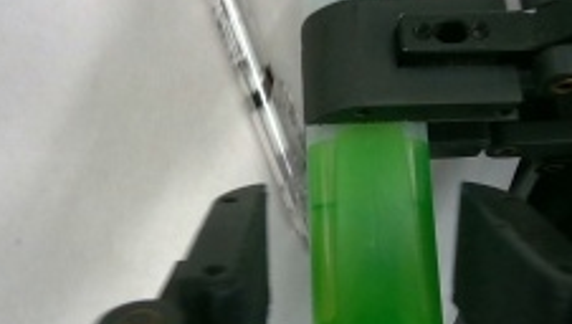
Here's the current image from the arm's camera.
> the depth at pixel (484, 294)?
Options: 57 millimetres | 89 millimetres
89 millimetres
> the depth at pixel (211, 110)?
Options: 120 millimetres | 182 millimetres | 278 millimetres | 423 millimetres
182 millimetres
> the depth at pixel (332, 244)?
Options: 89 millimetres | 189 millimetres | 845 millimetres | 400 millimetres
89 millimetres
